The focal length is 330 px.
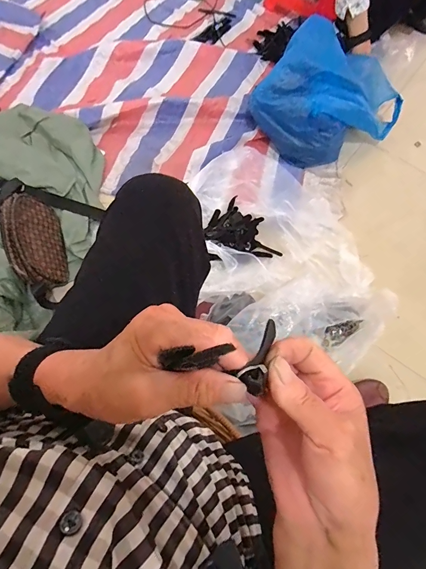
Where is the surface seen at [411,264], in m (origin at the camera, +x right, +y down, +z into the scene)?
(0.678, -0.067, 1.130)

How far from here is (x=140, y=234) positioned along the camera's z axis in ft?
1.51

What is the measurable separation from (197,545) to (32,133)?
3.615 feet

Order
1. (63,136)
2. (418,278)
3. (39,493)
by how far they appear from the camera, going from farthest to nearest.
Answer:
(418,278) → (63,136) → (39,493)

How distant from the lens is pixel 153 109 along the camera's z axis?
1.06 metres

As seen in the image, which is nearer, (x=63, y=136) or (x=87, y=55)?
(x=63, y=136)

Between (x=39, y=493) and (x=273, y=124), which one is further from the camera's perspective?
(x=273, y=124)

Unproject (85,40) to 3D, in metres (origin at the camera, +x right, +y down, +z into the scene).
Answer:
(-0.493, -0.943, 1.280)

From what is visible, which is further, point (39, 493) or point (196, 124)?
point (196, 124)

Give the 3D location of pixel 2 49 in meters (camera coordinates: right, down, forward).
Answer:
(-0.782, -0.869, 1.226)

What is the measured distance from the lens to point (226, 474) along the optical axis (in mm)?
351

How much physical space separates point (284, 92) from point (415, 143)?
1.683 ft

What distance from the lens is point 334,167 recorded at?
1043mm

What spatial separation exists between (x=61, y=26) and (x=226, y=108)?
0.79 m

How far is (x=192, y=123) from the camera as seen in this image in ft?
3.58

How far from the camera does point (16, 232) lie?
0.75 metres

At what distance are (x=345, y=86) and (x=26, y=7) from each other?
52.91 inches

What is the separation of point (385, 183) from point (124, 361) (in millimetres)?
1222

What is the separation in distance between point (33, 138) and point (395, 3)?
4.046 feet

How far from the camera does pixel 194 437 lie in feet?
1.22

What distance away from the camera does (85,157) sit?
3.287 ft

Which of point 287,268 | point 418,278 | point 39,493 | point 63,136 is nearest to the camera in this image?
point 39,493

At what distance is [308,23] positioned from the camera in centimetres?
95.2
